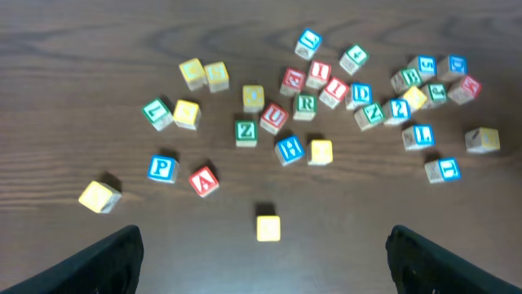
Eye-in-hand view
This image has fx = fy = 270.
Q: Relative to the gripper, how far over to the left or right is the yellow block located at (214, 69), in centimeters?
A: 7.1 centimeters left.
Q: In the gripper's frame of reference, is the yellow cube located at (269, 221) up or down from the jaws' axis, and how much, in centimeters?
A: The up/down move of the end effector in its own frame that lines it up with the yellow cube located at (269, 221) is 16.7 centimeters down.
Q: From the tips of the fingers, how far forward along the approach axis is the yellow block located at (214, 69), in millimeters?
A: Close to 333 millimeters.
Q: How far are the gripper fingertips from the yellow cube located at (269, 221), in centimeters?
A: Around 25.9 centimeters to the yellow cube located at (269, 221).
